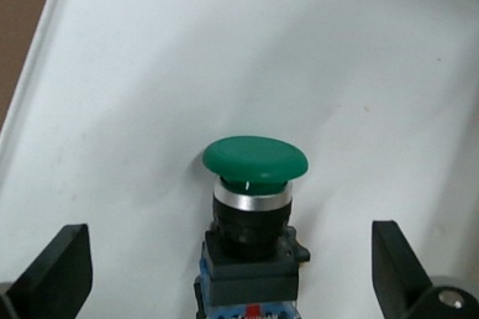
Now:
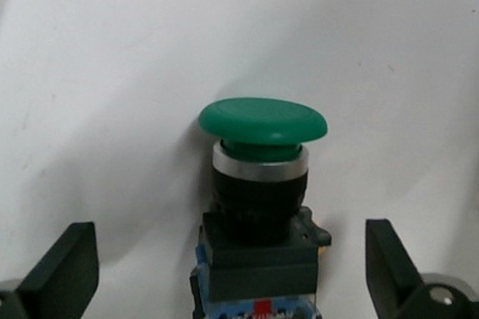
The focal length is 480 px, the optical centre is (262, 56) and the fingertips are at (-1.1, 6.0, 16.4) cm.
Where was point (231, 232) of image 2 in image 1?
[228, 250]
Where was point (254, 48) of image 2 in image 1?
[249, 94]
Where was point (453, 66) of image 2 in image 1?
[421, 105]
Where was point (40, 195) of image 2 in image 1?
[71, 216]
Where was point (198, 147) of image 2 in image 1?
[201, 176]
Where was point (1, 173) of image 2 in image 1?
[40, 198]
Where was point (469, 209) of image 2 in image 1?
[434, 228]
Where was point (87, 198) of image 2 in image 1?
[109, 218]
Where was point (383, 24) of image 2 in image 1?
[359, 71]
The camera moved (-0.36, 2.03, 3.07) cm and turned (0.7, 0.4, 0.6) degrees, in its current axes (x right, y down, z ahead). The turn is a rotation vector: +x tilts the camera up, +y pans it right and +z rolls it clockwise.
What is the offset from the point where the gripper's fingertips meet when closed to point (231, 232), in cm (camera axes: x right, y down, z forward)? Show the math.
In image 1: (228, 250)
Lens distortion: small
Corrected for the turn = (228, 250) rotated by (-0.7, -0.4, -0.6) degrees = (227, 257)
Shift in y = 257 − 232 = 25 px
Pixels from centre = 257 − 56 = 201 px
Depth = (focal length × move down − pixels from centre × move ahead) / shift = (480 × 2.03 − 201 × 3.07) / 25 = (974.4 − 617.07) / 25 = 357.33 / 25 = 14.3 cm
Right of the camera = (x − centre x) × depth / focal length = (231 − 262) × 14.3 / 480 = -0.9 cm
Down from the camera = (y − centre y) × depth / focal length = (232 − 56) × 14.3 / 480 = 5.2 cm
From the fingertips = (right, down, depth) − fingertips = (-0.9, 5.2, 14.3) − (-1.1, 6.0, 16.4) = (0.2, -0.8, -2.1) cm
Between the fingers? yes
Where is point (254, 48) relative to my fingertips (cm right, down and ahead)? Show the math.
In image 1: (249, 94)
Lens distortion: small
Corrected for the turn = (249, 94) rotated by (-0.7, -0.4, -0.6) degrees = (246, 100)
Shift in y = 100 − 48 = 52 px
Pixels from centre = 100 − 56 = 44 px
Depth = (focal length × move down − pixels from centre × move ahead) / shift = (480 × 2.03 − 44 × 3.07) / 52 = (974.4 − 135.08) / 52 = 839.32 / 52 = 16.1 cm
Right of the camera = (x − centre x) × depth / focal length = (254 − 262) × 16.1 / 480 = -0.3 cm
Down from the camera = (y − centre y) × depth / focal length = (48 − 56) × 16.1 / 480 = -0.3 cm
From the fingertips = (right, down, depth) − fingertips = (-0.3, -0.3, 16.1) − (-1.1, 6.0, 16.4) = (0.8, -6.3, -0.3) cm
Between the fingers? no
